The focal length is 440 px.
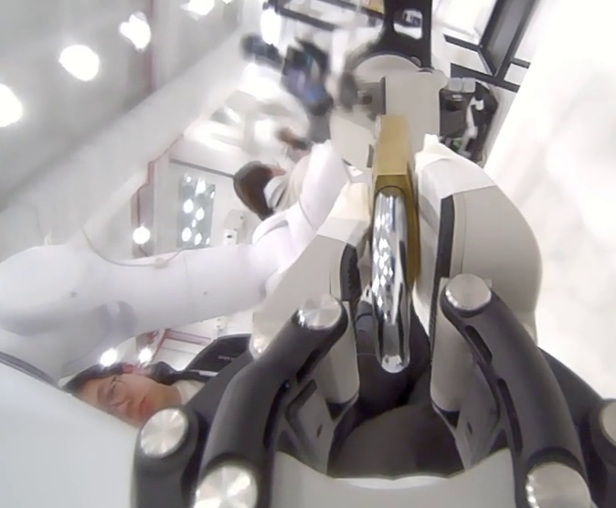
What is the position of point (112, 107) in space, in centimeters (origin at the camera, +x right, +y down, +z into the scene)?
(-217.2, -165.5, 532.9)

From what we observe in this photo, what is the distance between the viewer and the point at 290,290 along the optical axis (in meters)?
0.099

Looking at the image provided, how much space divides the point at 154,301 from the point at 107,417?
0.496ft

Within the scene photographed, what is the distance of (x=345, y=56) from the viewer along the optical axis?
0.977ft

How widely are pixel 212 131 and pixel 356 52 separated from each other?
5948 mm

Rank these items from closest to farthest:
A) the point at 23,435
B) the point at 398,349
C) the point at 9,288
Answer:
the point at 398,349 → the point at 23,435 → the point at 9,288

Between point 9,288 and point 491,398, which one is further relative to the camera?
point 9,288

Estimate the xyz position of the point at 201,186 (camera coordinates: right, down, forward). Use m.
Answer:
(-1.370, -0.891, 6.156)

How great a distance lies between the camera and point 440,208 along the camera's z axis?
0.312ft

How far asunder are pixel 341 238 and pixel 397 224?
0.045 feet

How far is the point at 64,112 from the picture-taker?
4.858 metres

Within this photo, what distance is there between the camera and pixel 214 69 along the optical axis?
19.423 feet

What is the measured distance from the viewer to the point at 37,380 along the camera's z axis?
1.410 feet

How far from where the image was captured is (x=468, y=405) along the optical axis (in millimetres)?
86

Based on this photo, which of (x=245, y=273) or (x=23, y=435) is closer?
(x=23, y=435)

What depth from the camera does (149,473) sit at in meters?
0.077

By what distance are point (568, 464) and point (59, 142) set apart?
5.634m

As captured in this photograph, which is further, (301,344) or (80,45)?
(80,45)

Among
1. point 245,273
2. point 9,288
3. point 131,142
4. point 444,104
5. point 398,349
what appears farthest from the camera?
point 131,142

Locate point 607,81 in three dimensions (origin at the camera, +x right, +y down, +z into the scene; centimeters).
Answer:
(24.6, -14.2, 31.0)

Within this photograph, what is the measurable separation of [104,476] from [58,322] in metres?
0.193

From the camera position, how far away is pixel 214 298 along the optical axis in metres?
0.568

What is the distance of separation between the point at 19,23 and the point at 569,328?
16.690 ft
